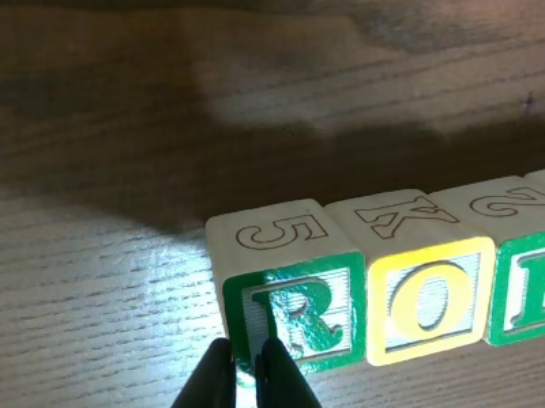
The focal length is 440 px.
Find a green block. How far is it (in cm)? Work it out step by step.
Pixel: (299, 302)
Edges: (228, 334), (366, 304)
Size in the image = sqrt((366 - 228)**2 + (334 - 304)**2) = 141 px
Real size ~ 3.0 cm
Distance = focal length * real size / size in the image = 440 * 3.0 / 141 = 9.4 cm
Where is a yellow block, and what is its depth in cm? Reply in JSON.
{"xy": [444, 263], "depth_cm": 9.4}
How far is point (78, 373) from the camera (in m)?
0.123
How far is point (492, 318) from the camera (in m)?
0.102
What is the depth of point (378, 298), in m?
0.094
